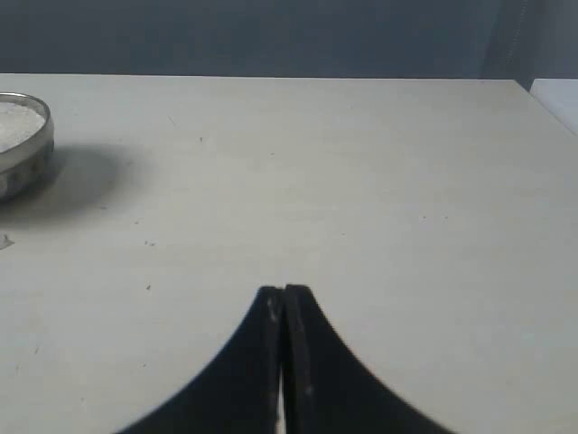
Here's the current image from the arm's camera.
Please tell me whether the surface at (434, 341) or the surface at (508, 39) is farther from the camera. -> surface at (508, 39)
So how far away from us is the surface at (480, 140) in this picture in cm? Leave out the unit. -> 51.5
Camera distance of the surface at (457, 96) in cm? Leave out the unit. -> 60.7
